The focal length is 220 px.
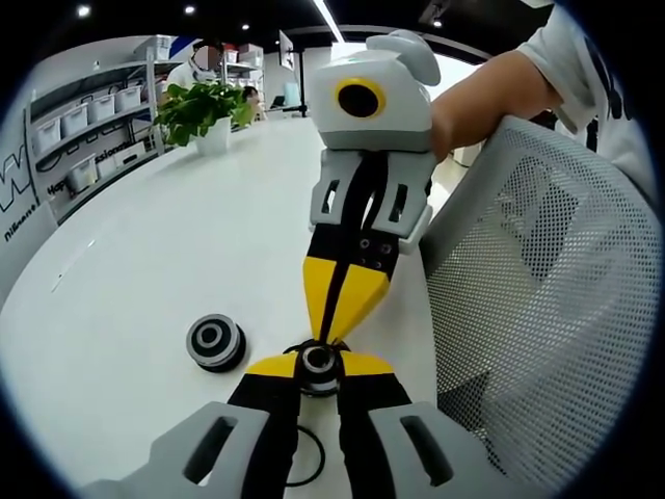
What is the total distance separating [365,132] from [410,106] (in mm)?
35

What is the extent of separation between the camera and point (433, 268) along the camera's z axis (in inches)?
9.33

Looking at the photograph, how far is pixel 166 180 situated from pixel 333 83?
61.9 centimetres

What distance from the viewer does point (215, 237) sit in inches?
9.81

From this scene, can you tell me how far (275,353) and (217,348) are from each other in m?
0.041

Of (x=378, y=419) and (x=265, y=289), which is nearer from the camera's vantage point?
(x=378, y=419)

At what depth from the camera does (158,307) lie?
0.538ft

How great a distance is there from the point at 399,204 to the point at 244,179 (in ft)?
1.217

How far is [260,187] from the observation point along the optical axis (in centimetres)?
36.2

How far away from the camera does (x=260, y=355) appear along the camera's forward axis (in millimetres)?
139

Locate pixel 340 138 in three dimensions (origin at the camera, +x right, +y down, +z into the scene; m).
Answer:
(0.008, -0.077, 0.134)

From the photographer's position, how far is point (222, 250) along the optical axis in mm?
229

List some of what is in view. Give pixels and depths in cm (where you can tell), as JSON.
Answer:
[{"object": "small metal wheel", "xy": [319, 363], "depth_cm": 12.3}, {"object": "loose rubber ring", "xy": [303, 460]}]

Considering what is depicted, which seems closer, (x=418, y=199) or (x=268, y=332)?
(x=418, y=199)

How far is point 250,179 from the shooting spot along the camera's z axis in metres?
0.399

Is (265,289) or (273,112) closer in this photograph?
(265,289)

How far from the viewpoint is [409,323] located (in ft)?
0.524

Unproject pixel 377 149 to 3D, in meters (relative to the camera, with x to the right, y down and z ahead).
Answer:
(0.033, -0.069, 0.133)
